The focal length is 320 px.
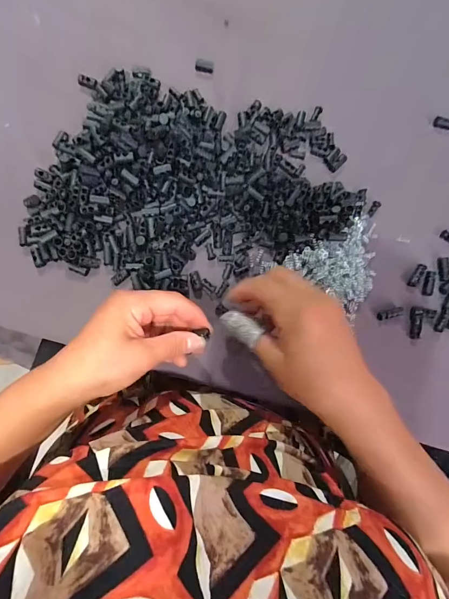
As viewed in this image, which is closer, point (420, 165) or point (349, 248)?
point (349, 248)

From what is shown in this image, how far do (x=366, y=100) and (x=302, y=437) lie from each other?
1.603ft

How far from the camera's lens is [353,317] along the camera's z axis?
35.5 cm

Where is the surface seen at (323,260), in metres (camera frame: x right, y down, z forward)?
(0.096, -0.034, 0.350)

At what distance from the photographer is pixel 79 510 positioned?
155 millimetres

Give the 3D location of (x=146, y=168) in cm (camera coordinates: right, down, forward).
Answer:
(-8.1, -12.4, 33.8)

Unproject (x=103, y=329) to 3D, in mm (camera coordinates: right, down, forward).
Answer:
(-91, 24, 230)

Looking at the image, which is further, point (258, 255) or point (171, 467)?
point (258, 255)

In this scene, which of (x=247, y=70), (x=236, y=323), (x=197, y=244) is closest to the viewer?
(x=236, y=323)

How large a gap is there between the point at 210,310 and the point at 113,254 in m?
0.11

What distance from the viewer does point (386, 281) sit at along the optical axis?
37.2 cm

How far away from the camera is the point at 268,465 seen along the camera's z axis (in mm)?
243

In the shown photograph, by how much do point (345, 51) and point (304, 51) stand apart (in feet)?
0.20

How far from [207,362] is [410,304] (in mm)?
224

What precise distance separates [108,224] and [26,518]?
0.26 meters

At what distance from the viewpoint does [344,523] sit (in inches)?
7.68

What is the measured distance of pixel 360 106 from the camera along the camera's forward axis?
0.55 meters

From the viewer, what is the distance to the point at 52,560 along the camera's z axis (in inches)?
5.25

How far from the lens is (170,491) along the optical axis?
171 millimetres

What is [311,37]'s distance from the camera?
574 millimetres

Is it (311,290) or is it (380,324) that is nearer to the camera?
(311,290)

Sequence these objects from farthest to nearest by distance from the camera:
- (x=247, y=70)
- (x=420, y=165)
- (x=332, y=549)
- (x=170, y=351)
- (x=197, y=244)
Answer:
1. (x=247, y=70)
2. (x=420, y=165)
3. (x=197, y=244)
4. (x=170, y=351)
5. (x=332, y=549)

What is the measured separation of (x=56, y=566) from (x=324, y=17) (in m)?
0.71
